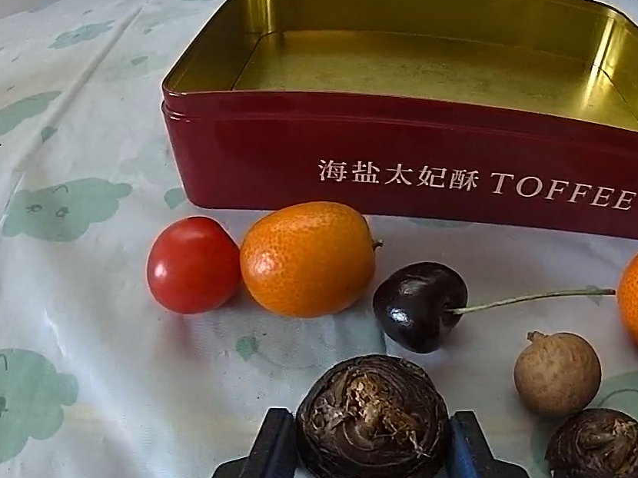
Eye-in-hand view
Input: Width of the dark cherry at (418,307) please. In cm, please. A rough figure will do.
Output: 2 cm
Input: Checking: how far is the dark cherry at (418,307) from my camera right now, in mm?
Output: 131 mm
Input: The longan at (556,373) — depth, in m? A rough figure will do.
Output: 0.12 m
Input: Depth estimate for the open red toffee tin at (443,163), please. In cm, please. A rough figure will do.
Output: 16 cm
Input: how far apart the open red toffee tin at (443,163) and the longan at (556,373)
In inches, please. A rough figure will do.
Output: 3 in
